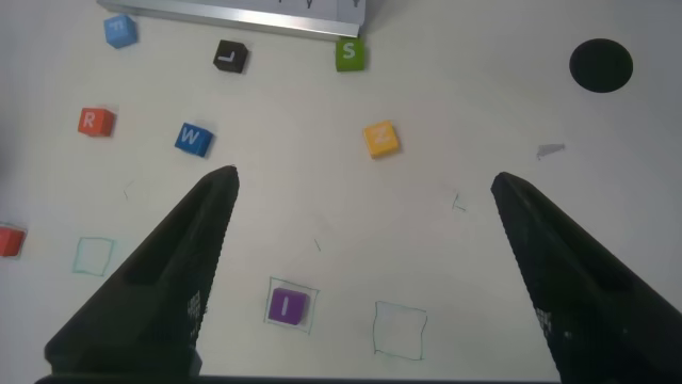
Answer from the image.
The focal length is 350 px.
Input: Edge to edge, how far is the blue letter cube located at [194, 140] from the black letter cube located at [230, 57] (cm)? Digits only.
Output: 7.2
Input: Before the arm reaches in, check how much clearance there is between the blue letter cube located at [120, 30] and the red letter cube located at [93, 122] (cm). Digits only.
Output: 8.2
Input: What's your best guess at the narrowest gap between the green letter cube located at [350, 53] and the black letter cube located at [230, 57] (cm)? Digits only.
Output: 10.0
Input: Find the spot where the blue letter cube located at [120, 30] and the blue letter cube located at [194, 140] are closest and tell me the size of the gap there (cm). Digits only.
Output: 13.9
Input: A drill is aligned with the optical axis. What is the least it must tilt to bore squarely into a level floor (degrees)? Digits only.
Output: 11
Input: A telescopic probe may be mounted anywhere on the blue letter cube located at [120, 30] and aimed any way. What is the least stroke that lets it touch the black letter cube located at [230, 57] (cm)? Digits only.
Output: 11.6
